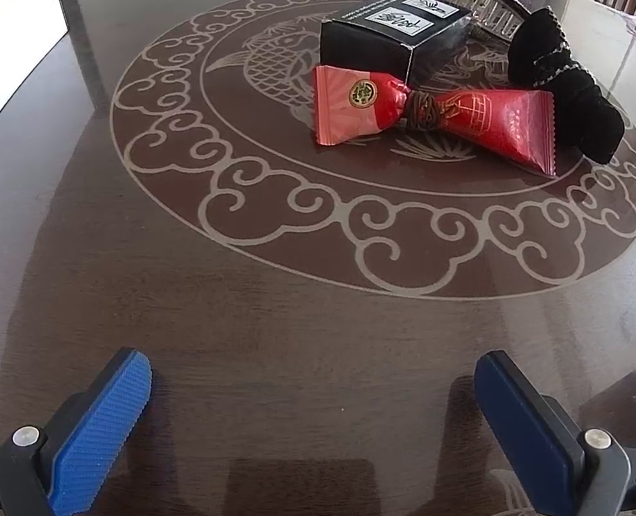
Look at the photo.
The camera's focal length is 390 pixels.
What is the depth value of the point at x=226, y=486? I need it in cm. Tell me briefly.
That's 9.5 cm.
Given the point at x=142, y=61 and the point at x=314, y=114, return the one closer to the camera. Tell me briefly.
I'd say the point at x=314, y=114.
Need the farther of the point at x=48, y=448 and the point at x=623, y=374 from the camera. Tell me briefly.
That would be the point at x=623, y=374.
